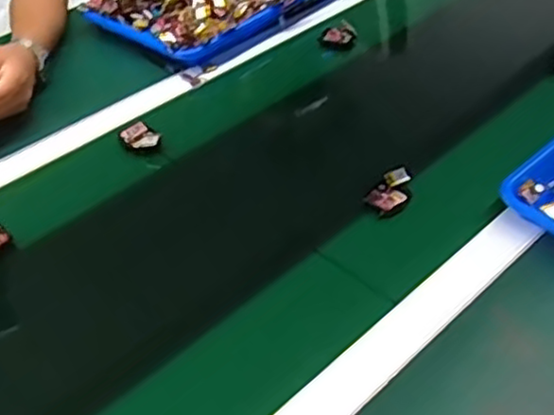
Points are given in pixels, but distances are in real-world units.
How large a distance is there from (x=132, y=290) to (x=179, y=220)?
0.592 ft

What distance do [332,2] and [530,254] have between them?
56.9cm

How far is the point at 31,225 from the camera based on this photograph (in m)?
0.70

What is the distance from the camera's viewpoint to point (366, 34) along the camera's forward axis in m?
2.65

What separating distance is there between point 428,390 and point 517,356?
0.08 meters

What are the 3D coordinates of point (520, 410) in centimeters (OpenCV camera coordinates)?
(17.3, 14.4, 49.4)

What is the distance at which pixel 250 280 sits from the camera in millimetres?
1505

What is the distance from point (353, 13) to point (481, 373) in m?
2.24

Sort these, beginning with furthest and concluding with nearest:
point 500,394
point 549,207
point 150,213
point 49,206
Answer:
point 150,213, point 49,206, point 549,207, point 500,394

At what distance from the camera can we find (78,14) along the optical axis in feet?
3.25

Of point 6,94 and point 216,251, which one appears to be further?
point 216,251

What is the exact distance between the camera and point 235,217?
1.52 metres

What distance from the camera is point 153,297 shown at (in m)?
1.41

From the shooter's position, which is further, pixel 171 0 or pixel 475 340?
pixel 171 0

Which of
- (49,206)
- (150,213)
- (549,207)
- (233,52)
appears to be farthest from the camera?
(150,213)

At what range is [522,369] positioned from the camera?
514mm

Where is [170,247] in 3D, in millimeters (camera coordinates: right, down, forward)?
(-227, 84, 1455)

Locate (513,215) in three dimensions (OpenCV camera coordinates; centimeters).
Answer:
(21.7, 0.7, 63.5)

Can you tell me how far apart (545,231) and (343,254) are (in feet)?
2.25

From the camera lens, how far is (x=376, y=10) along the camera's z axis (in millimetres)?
2512

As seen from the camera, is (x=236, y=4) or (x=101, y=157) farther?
(x=236, y=4)

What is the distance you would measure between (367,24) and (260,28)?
1.76 m

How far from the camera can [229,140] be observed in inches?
59.83
